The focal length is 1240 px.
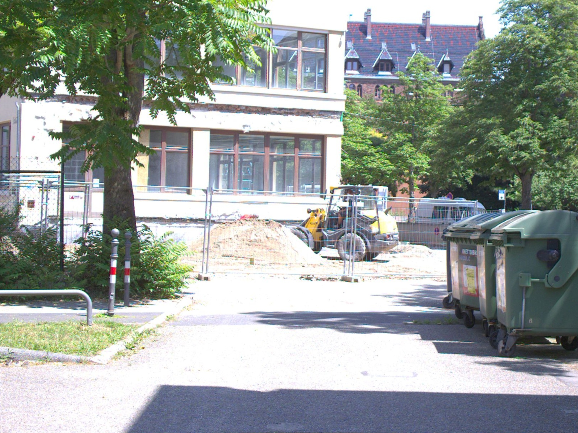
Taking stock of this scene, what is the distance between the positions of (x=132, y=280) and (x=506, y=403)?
8.60m

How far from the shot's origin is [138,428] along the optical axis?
26.3ft

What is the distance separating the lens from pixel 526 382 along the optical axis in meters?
10.6

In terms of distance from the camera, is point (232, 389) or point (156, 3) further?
point (156, 3)

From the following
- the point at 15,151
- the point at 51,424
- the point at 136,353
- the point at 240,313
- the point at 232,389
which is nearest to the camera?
the point at 51,424

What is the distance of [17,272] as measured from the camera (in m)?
17.6

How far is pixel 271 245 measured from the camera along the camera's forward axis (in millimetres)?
37966

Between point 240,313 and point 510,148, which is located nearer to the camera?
point 240,313

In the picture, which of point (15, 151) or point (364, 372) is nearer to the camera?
point (364, 372)

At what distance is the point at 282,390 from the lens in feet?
31.7

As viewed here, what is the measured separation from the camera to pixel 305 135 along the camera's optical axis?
49.7 metres

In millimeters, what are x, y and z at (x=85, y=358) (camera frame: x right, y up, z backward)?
(-1790, -1242, -10918)

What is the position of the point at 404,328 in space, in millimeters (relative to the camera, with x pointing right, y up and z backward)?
(1477, -1428, -15878)

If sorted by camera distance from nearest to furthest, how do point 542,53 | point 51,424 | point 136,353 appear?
point 51,424, point 136,353, point 542,53

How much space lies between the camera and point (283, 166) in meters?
55.7

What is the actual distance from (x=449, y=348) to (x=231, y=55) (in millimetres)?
4941

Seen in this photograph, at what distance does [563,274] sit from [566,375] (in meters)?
1.21

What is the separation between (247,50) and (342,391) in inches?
324

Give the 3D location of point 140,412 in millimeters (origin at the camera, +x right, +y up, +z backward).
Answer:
(-1025, -1346, -8547)

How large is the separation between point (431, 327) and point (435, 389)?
6030 millimetres

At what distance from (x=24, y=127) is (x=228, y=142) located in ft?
38.5

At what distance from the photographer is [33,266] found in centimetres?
1791

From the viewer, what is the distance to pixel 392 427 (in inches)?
323
